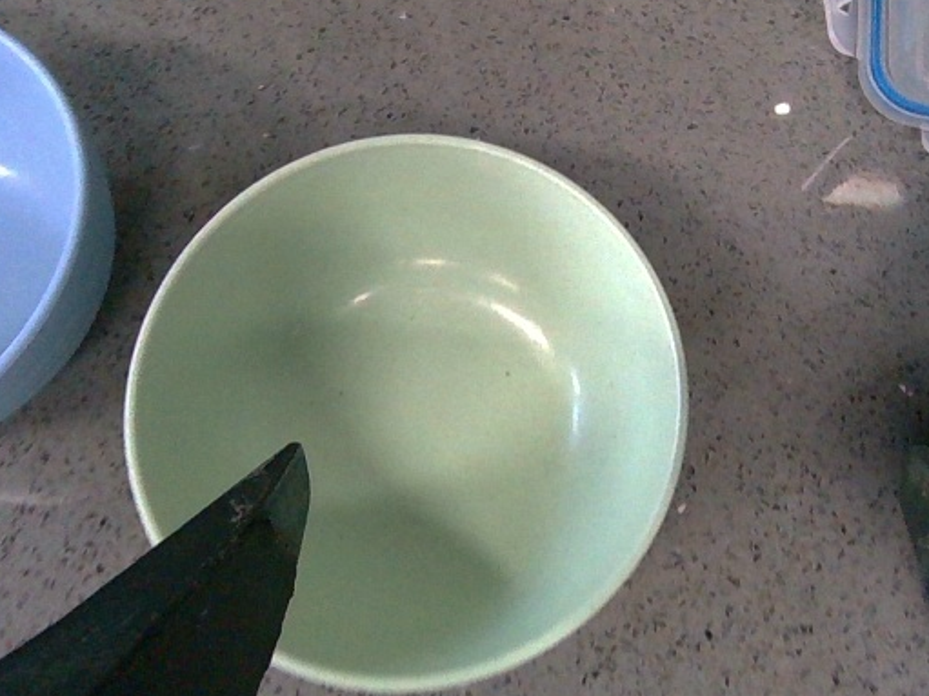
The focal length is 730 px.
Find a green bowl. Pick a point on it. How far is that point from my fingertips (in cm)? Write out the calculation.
Where the fingertips would meet: at (586, 464), depth ≈ 10.0 cm
Green bowl: at (413, 306), depth ≈ 23.3 cm
Ahead = object depth - fingertip depth = 23.3 - 10.0 = 13.3 cm
Right of the fingertips ≈ -4.5 cm
Down from the fingertips ≈ -2.1 cm
Distance = sqrt(ahead^2 + right^2 + down^2) = sqrt(13.3^2 + (-4.5)^2 + (-2.1)^2) = 14.2 cm
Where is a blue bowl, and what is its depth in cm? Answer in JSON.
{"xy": [29, 209], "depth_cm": 23.7}
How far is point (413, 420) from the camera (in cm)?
22.7
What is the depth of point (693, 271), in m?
0.25
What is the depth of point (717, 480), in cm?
22.7
